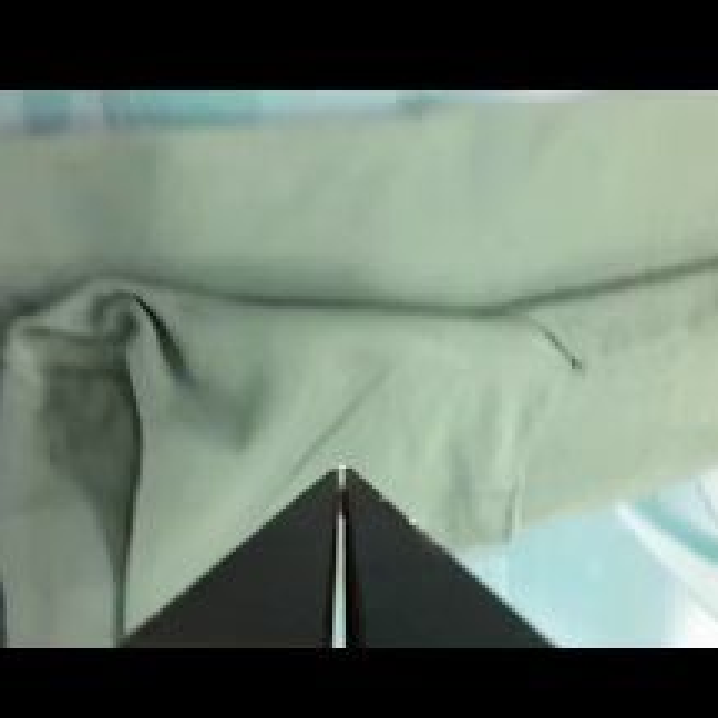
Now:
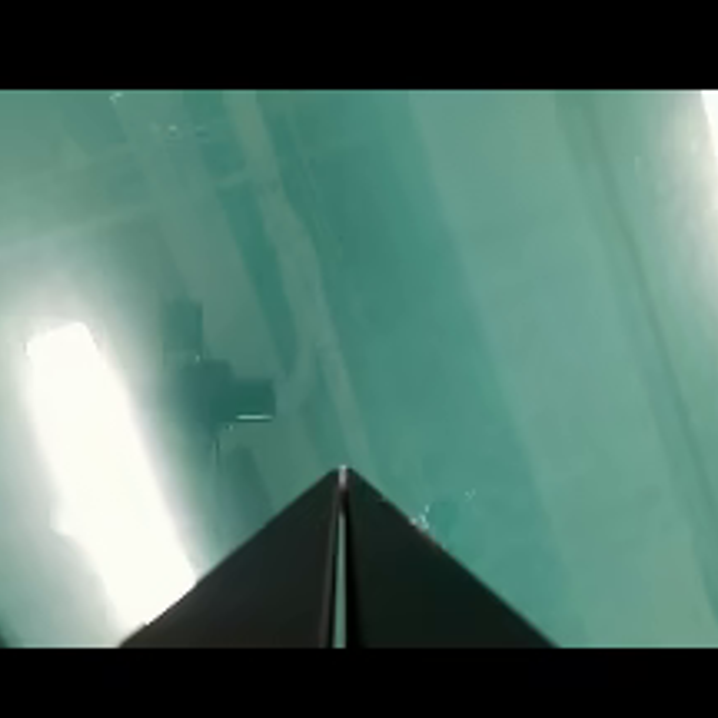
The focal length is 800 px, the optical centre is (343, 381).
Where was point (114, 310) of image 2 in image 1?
out of view
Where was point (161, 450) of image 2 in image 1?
out of view
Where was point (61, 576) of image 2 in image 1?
out of view
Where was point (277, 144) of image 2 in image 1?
out of view
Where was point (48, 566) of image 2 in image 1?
out of view
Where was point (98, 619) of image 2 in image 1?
out of view
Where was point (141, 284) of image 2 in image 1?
out of view
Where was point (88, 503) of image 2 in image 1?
out of view
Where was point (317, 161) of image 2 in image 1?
out of view
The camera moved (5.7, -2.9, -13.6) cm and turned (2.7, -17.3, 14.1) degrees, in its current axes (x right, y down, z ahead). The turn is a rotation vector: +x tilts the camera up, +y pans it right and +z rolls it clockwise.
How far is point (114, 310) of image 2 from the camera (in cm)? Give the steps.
In image 1: out of view, so can't triangulate
Depth ≈ 39.2 cm
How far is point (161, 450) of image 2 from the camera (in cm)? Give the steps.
In image 1: out of view, so can't triangulate
Depth ≈ 40.4 cm
